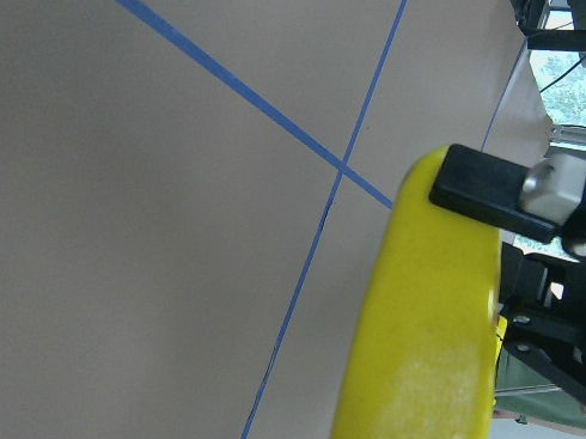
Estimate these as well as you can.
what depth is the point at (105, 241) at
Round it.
Around 39 cm.
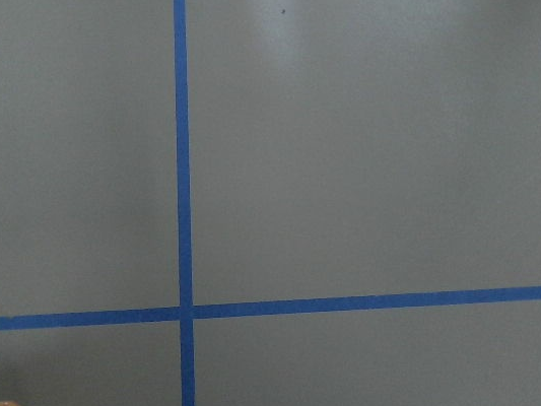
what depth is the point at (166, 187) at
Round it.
Around 38 cm.
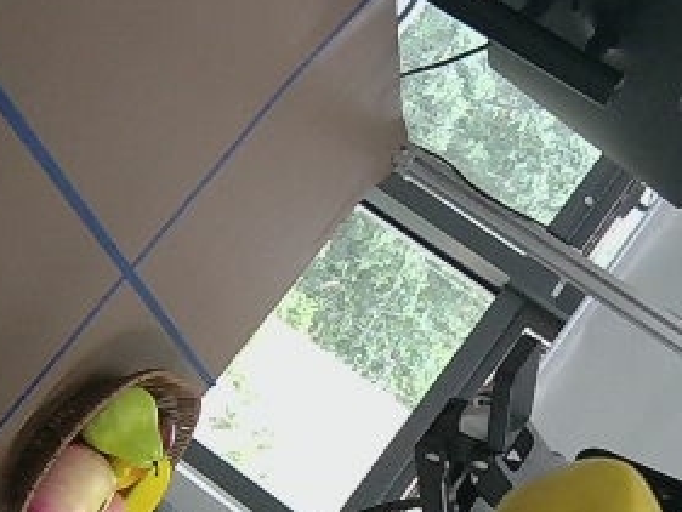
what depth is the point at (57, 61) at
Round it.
Around 77 cm.
